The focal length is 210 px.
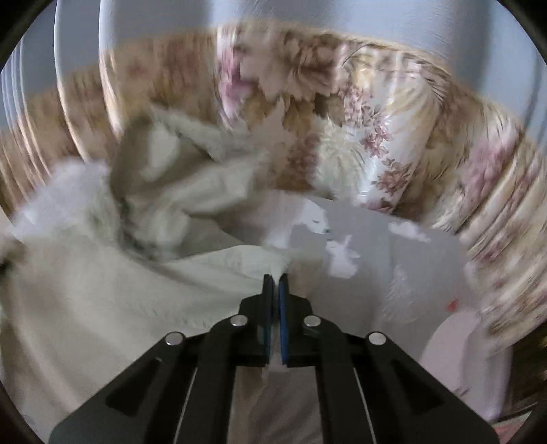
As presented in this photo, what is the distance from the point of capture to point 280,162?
1.241 feet

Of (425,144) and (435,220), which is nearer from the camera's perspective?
(425,144)

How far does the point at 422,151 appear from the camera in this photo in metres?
0.23

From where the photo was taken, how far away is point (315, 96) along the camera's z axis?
297 mm

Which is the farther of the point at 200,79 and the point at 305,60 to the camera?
the point at 200,79

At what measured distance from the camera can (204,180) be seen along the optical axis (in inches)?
8.71

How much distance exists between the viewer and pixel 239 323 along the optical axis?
0.236ft

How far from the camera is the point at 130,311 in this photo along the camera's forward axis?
0.14 m

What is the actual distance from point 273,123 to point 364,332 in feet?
1.03

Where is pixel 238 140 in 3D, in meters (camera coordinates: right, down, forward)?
(-0.056, -0.132, 0.308)

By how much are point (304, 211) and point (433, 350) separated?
249 mm

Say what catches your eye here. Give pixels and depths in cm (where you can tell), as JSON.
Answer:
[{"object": "bedsheet", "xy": [393, 266], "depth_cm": 23.0}, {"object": "jacket", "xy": [137, 290]}]

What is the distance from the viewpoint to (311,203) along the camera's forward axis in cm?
29.7

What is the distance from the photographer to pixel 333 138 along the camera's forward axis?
326mm

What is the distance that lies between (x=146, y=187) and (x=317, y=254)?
0.24 meters

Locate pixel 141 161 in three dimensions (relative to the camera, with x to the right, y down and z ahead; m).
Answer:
(-0.197, -0.095, 0.258)

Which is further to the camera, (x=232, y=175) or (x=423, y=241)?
(x=423, y=241)

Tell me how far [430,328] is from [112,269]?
35.3 centimetres
